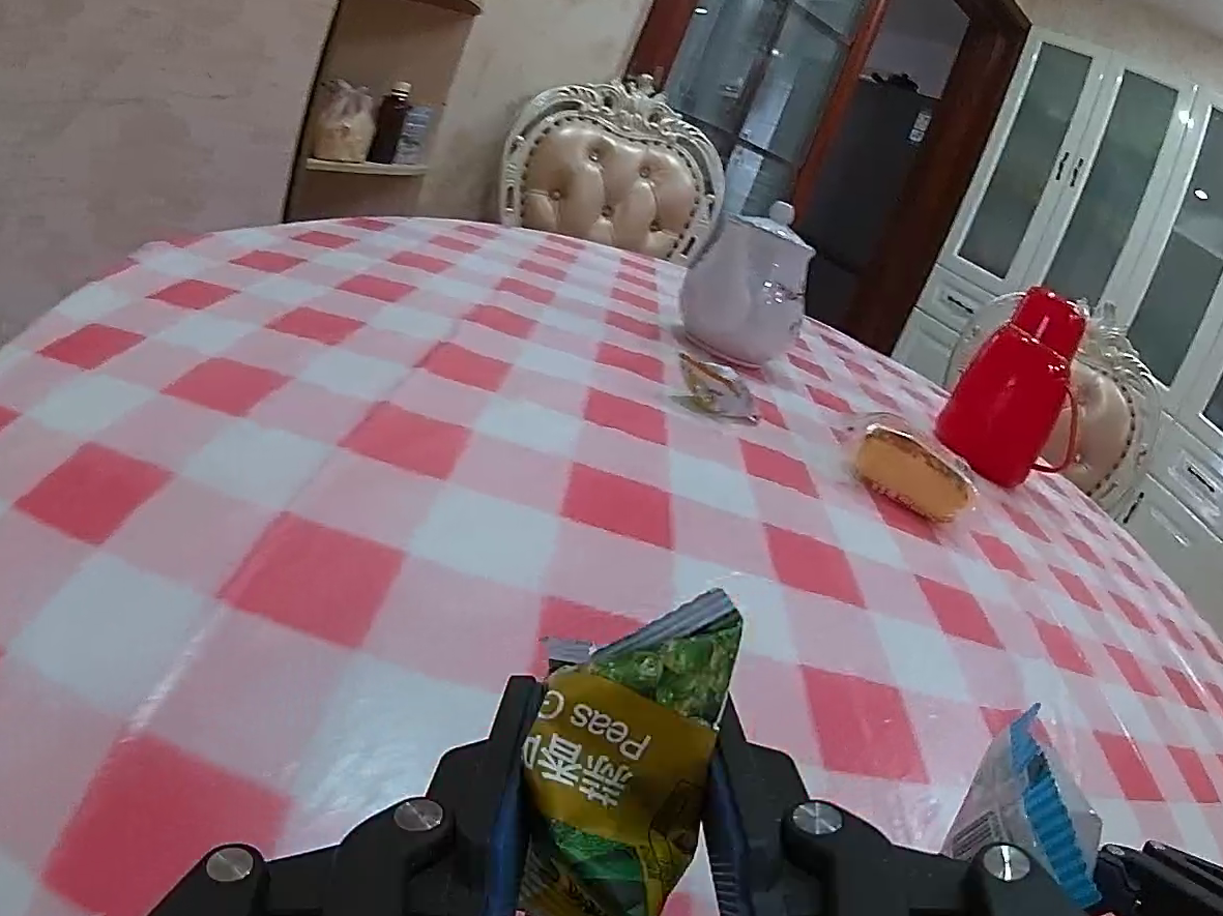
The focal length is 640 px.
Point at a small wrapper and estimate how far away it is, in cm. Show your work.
Location: (711, 391)
Endpoints: (682, 376), (755, 402)
Span in the image = sqrt((755 - 682)^2 + (402 - 376)^2) = 77 px
Actual span: about 6.1 cm
Depth = focal length * actual span / span in the image = 640 * 6.1 / 77 = 50.7 cm
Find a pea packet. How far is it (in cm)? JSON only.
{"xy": [625, 788], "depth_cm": 8.6}
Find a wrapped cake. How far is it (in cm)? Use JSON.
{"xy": [914, 469], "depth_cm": 45.7}
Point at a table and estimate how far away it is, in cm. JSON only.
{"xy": [211, 455], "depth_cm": 24.6}
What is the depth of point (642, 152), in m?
1.323
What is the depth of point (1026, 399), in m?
0.609
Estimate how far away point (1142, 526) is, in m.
1.658
